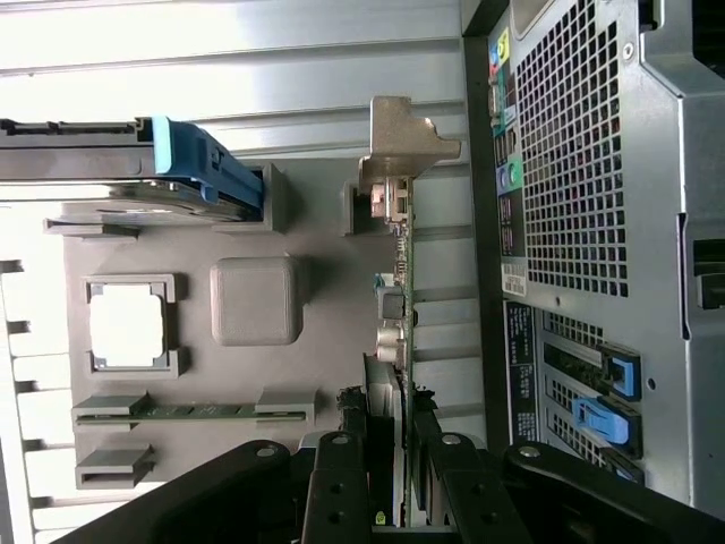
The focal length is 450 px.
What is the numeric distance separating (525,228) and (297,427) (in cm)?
18.4

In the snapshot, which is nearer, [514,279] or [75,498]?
[514,279]

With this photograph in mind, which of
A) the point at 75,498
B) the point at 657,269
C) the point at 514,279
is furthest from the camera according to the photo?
the point at 75,498

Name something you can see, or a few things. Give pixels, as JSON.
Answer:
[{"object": "gpu", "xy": [398, 294]}]

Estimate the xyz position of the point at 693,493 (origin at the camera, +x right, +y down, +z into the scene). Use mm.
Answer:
(96, 63, 128)

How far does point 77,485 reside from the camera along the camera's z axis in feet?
0.871

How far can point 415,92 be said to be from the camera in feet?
0.930

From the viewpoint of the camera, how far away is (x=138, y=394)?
282mm

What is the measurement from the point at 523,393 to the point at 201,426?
8.21 inches

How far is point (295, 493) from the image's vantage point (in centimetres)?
9.7

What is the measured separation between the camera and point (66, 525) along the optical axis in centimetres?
30.1

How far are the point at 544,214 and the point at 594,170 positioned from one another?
50mm

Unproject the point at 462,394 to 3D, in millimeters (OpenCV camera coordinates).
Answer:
(68, 78, 297)

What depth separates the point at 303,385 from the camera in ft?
0.952

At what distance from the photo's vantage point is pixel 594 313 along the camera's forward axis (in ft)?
0.568

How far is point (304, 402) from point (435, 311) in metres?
0.102

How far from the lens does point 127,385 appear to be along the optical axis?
283 mm
